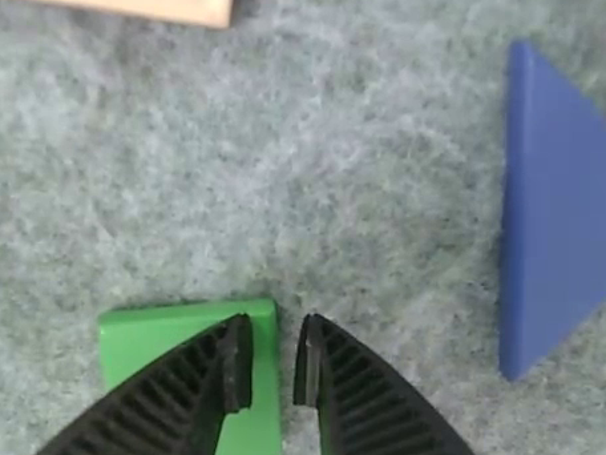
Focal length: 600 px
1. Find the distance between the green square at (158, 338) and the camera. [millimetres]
Approximately 119 mm.
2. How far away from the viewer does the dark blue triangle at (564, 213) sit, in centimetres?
Approximately 11.6 cm.
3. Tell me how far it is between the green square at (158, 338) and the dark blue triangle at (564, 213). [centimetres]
Approximately 8.2 cm.
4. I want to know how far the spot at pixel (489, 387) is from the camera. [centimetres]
Approximately 13.7 cm.
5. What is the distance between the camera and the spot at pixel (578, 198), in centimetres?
Approximately 11.5 cm.
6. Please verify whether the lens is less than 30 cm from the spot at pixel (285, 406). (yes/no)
Yes.
